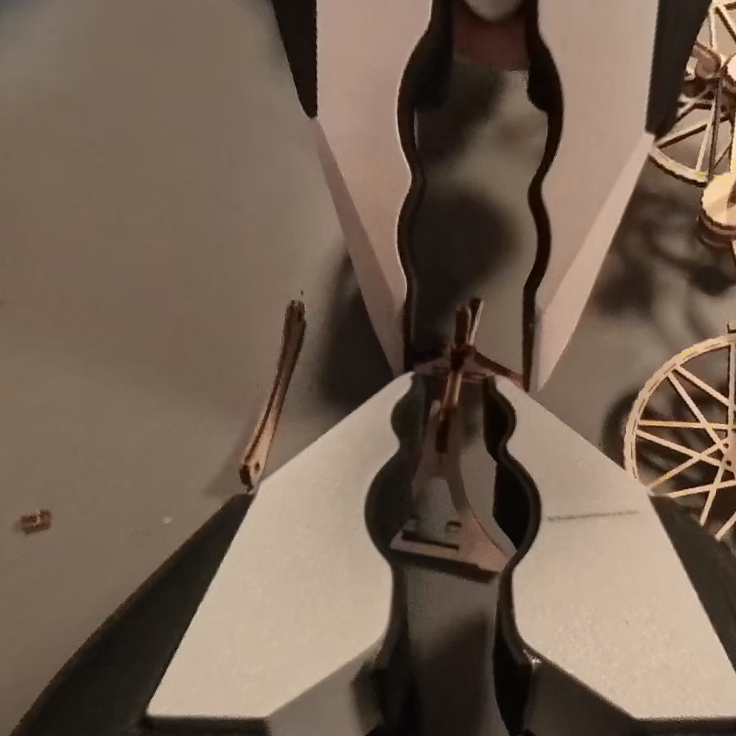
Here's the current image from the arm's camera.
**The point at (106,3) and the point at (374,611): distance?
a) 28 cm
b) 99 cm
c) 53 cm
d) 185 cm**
a) 28 cm

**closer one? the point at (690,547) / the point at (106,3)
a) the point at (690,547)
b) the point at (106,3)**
a) the point at (690,547)

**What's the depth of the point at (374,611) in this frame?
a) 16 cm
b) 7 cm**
b) 7 cm

